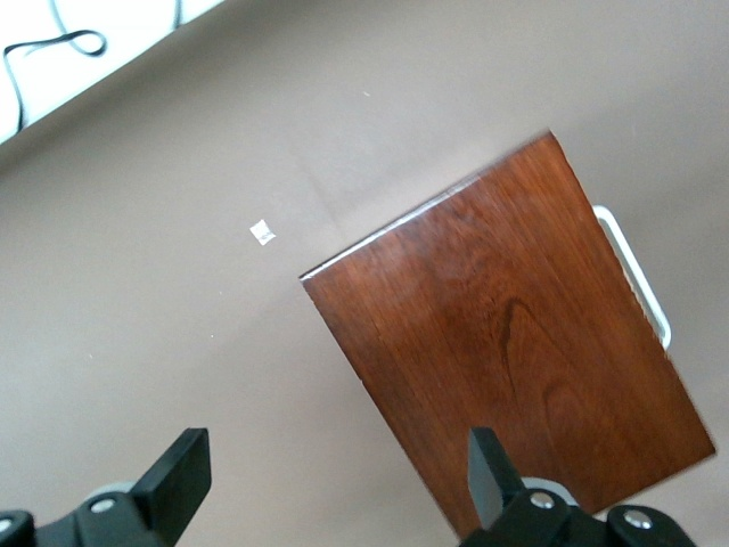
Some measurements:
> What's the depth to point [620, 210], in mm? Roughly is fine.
roughly 584 millimeters
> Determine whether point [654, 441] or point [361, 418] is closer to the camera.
point [654, 441]
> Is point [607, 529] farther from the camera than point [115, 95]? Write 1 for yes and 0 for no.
0
